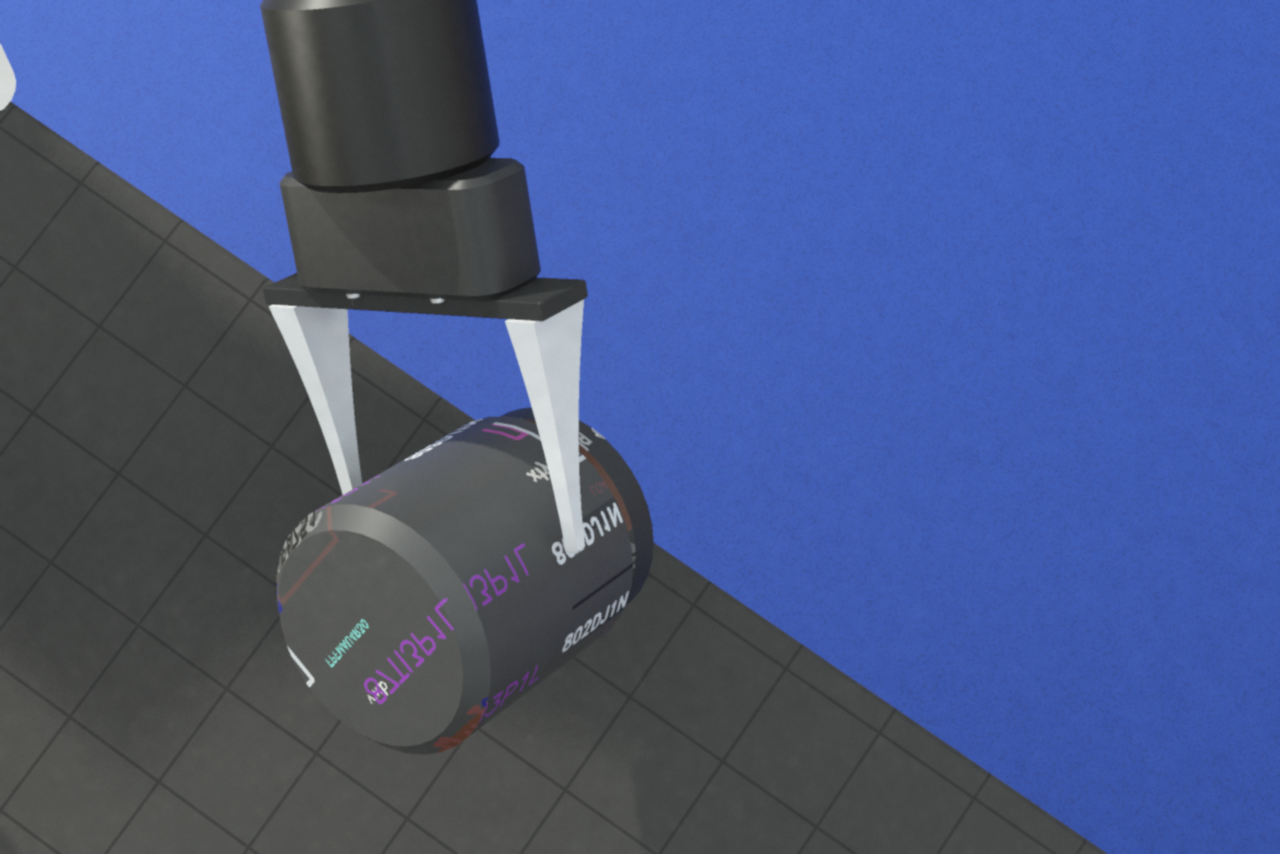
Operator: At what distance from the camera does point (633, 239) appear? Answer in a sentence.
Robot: I'd say 1.65 metres.
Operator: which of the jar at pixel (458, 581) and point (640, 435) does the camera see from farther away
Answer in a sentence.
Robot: That would be point (640, 435).
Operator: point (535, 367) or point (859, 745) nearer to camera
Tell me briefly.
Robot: Looks like point (535, 367).
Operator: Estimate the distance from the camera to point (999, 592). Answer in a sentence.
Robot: Point (999, 592) sits about 1.59 metres away.
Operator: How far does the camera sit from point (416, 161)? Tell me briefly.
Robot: Around 0.65 metres.
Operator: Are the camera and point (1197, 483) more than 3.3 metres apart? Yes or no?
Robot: No.
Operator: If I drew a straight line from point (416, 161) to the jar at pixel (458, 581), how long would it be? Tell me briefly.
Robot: Best guess: 0.13 metres.
